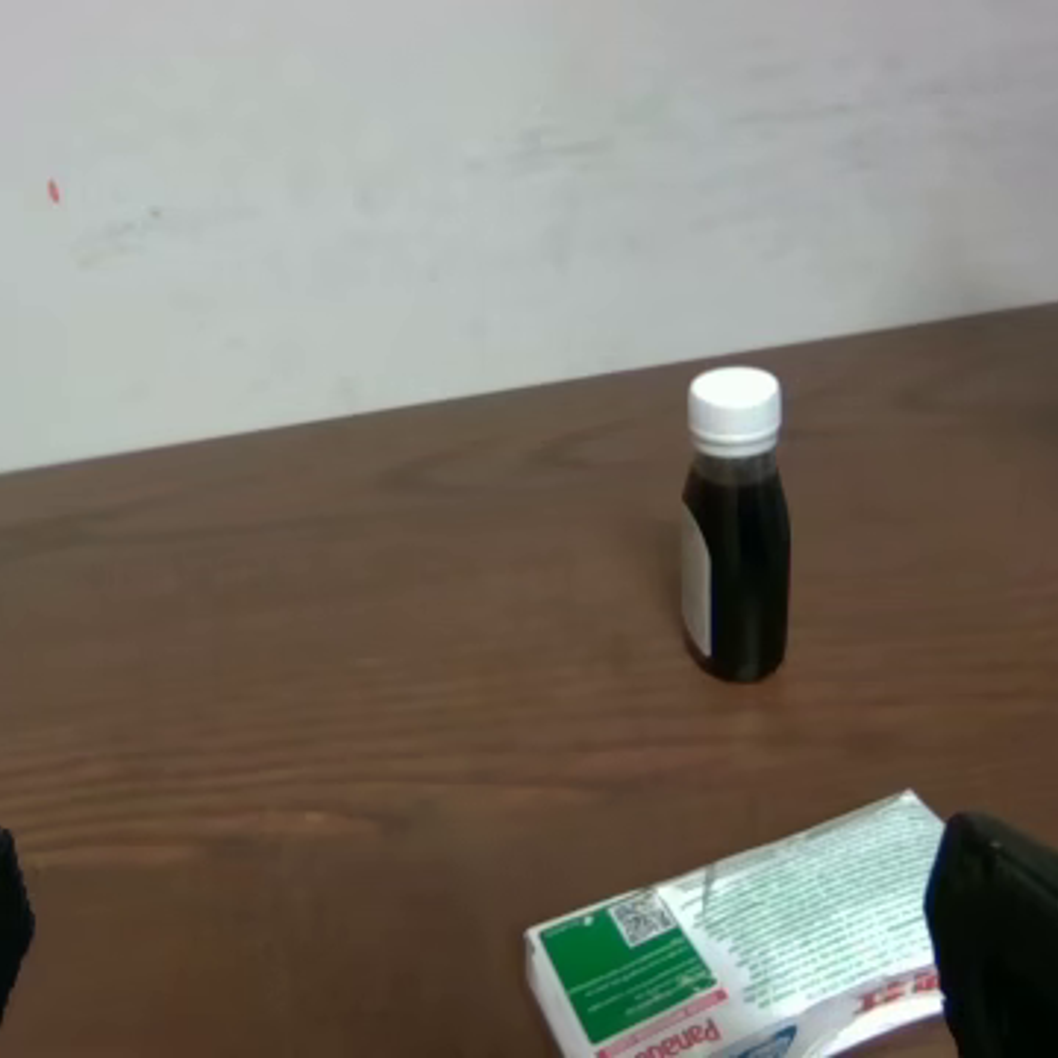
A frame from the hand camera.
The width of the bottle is 3.5 cm.
